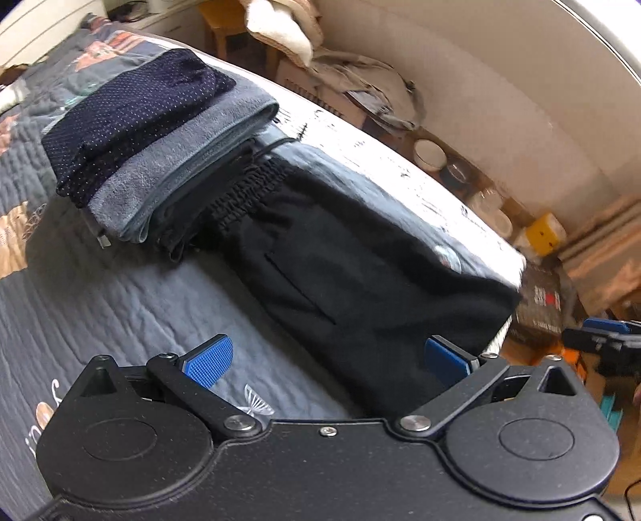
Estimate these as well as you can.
What distance is the point at (324, 370) from the camera at?
12.5 inches

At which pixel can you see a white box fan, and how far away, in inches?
Not in view

hey which is further back, the point at (506, 59) or the black pants near (348, 273)
The point at (506, 59)

